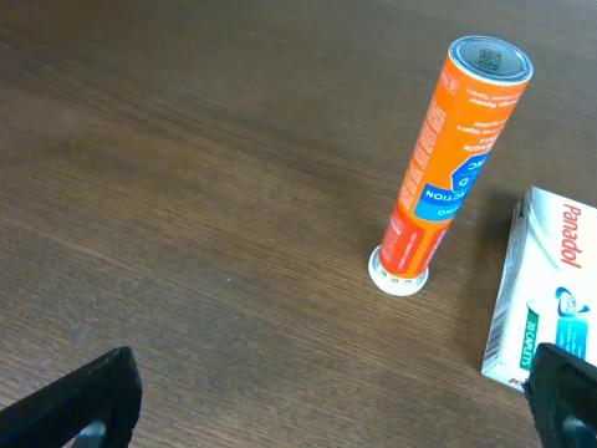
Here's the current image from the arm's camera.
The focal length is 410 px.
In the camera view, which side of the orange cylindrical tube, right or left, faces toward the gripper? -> Left.
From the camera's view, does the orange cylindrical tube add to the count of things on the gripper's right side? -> Yes.
